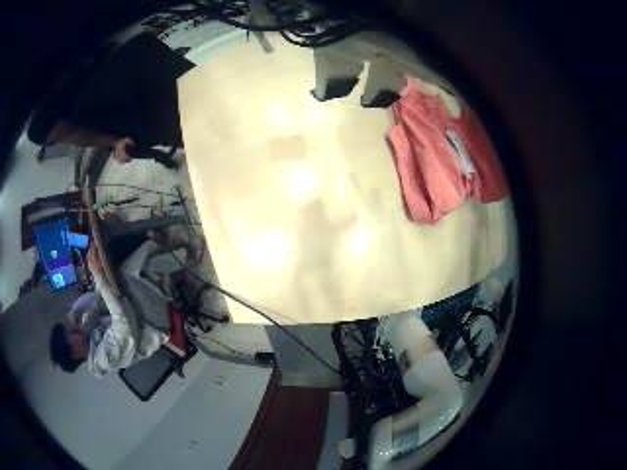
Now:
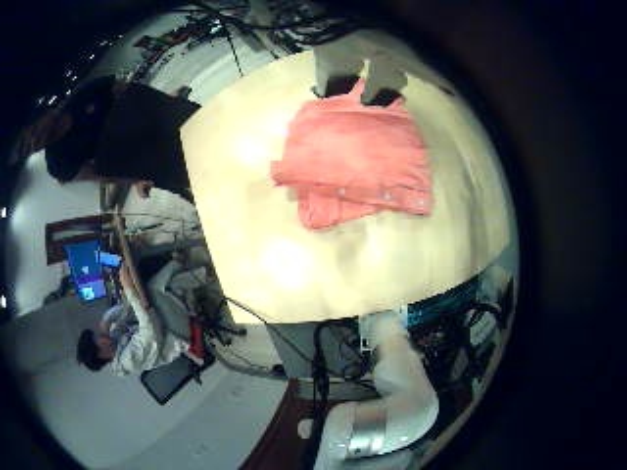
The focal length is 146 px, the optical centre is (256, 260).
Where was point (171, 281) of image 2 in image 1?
[147, 264]
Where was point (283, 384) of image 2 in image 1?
[267, 371]
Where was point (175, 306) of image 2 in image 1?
[151, 292]
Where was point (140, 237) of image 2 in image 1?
[114, 214]
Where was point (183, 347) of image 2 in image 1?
[162, 339]
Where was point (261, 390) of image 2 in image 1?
[245, 377]
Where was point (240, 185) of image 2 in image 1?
[260, 139]
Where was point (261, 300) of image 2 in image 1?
[274, 298]
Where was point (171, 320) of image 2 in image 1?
[146, 308]
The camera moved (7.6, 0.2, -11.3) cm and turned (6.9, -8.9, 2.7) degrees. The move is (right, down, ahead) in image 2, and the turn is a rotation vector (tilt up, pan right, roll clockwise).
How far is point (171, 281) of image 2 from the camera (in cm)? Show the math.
Same point in image 1: (147, 264)
Lens distortion: too large to triangulate
Estimated depth ≈ 95.1 cm
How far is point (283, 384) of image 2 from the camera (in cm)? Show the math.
Same point in image 1: (267, 371)
Lens distortion: too large to triangulate
Estimated depth ≈ 128.0 cm
